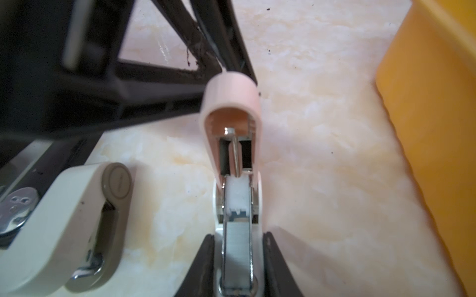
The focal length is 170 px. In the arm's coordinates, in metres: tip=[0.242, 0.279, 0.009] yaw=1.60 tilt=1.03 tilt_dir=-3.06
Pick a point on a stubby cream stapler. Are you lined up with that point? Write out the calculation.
Stubby cream stapler: pixel (65, 250)
Where the gripper would land, going straight down: (234, 243)
Offset right in the image ≈ -0.073 m
Offset up in the image ≈ -0.003 m
Image right, in the arm's axes = (cos(yaw), sin(yaw)) = (cos(1.60), sin(1.60)) = (-0.029, 1.000)
Image up, in the arm's axes = (-sin(yaw), cos(yaw)) = (-1.000, -0.029)
Move = offset right · image right + offset up · image up = -0.073 · (-0.029, 1.000) + (-0.003) · (-1.000, -0.029) = (0.005, -0.073) m
Goal = tip + move = (0.242, 0.279) + (0.005, -0.073) = (0.247, 0.206) m
Length of the move = √(0.005² + (-0.073)²) = 0.073 m
Lined up (within 0.02 m)? 0.073 ≥ 0.02, so no
